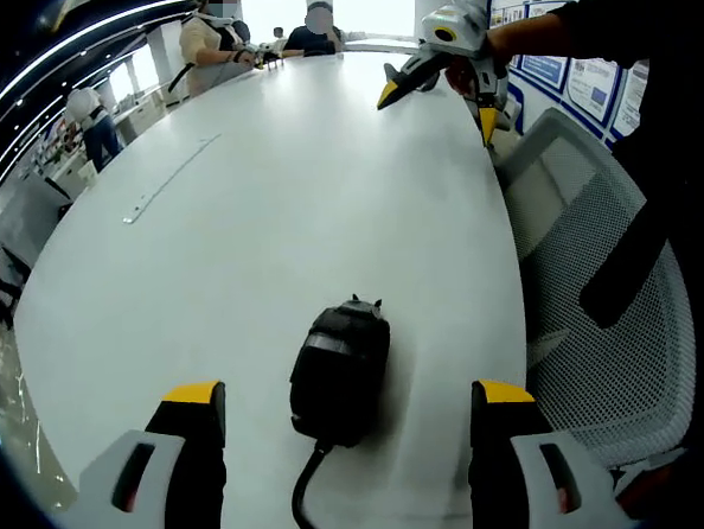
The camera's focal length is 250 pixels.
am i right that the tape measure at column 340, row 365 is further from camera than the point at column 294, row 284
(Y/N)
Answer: N
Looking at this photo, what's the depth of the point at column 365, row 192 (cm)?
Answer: 31.6 centimeters, roughly.
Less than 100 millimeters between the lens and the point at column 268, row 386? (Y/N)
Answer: N
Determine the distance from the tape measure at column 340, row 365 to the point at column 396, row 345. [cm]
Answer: 10.5 centimeters or so.
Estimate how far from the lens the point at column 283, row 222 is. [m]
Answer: Maybe 0.289 meters.
